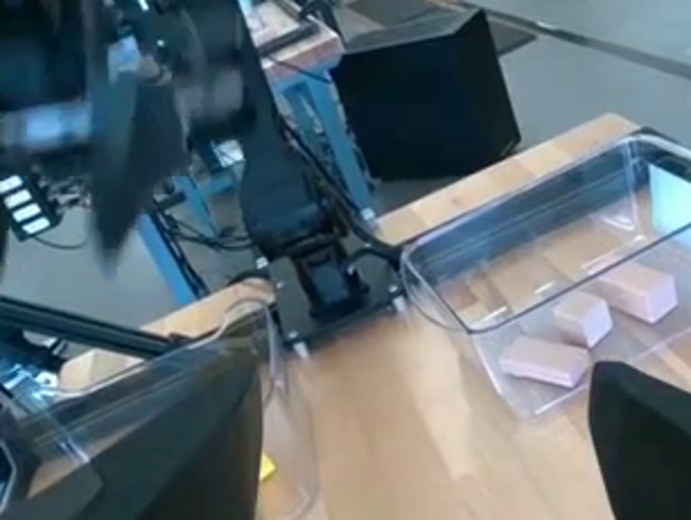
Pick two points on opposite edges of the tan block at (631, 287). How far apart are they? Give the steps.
Real span ≈ 5.8 cm
Endpoints: (604, 276), (675, 305)
Apparent span = √((675 − 604)² + (305 − 276)²) = 77 px
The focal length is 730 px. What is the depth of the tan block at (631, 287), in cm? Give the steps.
Depth = focal length × real span ÷ apparent span = 730 × 5.8 ÷ 77 = 55.0 cm
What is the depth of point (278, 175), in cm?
65.7
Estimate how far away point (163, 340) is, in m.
0.70
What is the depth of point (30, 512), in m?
0.06
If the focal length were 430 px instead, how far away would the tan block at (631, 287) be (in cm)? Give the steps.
Depth = focal length × real span ÷ apparent span = 430 × 5.8 ÷ 77 = 32.4 cm
